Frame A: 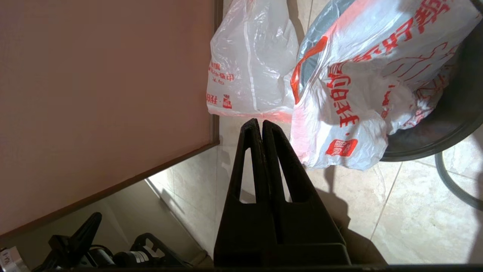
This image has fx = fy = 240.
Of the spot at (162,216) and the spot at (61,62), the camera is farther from the spot at (162,216).
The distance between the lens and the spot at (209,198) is 114 centimeters.
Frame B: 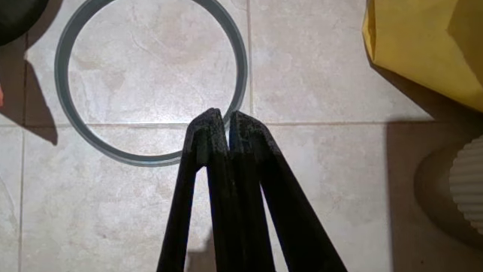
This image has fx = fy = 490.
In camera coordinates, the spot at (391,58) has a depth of 63 centimeters.
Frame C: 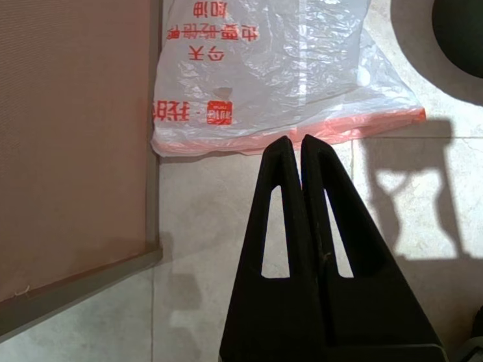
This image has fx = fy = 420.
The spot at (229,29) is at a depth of 56 centimeters.
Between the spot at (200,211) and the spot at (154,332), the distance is 19 centimeters.
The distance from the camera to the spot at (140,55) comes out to 57 centimeters.
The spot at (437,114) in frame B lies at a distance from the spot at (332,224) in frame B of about 21 centimeters.
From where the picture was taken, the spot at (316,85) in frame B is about 67 centimeters away.
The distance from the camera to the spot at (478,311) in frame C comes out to 63 centimeters.
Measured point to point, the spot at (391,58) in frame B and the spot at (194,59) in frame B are 25 centimeters apart.
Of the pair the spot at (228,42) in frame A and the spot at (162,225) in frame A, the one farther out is the spot at (162,225) in frame A.
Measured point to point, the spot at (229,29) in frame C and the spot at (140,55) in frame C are 12 centimeters apart.
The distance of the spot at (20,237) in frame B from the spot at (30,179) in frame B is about 8 centimeters.
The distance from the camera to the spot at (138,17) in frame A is 59 centimeters.
